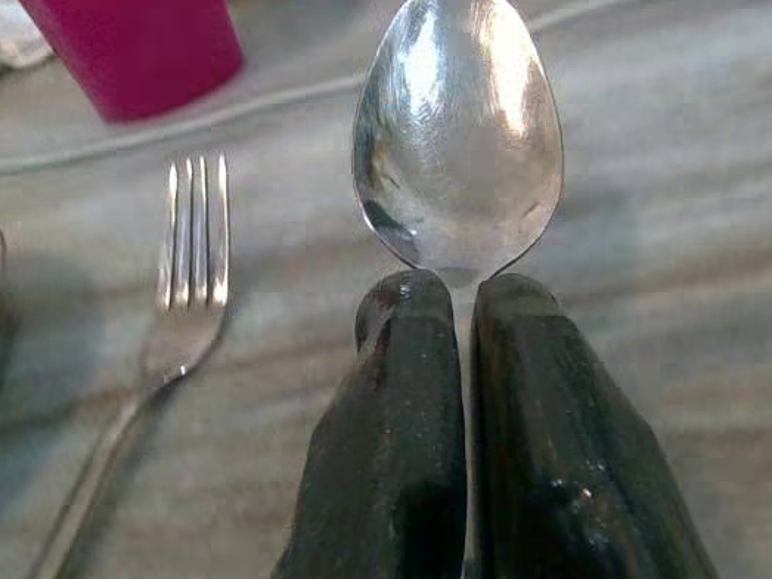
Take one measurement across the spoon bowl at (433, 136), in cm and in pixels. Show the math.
Physical size ≈ 4.3 cm
Edges: (351, 154), (555, 111)
Apparent size = √((555 - 351)² + (154 - 111)²) = 208 px
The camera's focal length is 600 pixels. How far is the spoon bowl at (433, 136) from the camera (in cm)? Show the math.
Distance from the camera = focal length · physical size / apparent size = 600 · 4.3 / 208 = 12.4 cm
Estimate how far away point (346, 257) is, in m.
0.163
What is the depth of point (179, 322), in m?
0.157
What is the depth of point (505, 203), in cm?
11.9
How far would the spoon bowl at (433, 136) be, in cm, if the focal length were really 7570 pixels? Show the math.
Distance from the camera = focal length · physical size / apparent size = 7570 · 4.3 / 208 = 156.5 cm
